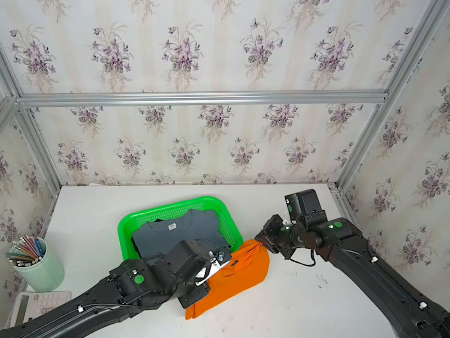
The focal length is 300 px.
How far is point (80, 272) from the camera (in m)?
0.975
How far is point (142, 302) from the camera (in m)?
0.470
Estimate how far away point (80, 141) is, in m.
1.124
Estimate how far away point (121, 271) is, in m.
0.487
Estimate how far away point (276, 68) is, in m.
0.926
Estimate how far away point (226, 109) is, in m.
1.036
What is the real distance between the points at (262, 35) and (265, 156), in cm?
44.3
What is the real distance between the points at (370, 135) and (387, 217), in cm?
29.5
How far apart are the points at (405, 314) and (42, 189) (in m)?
1.179
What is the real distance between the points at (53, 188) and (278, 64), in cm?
96.1
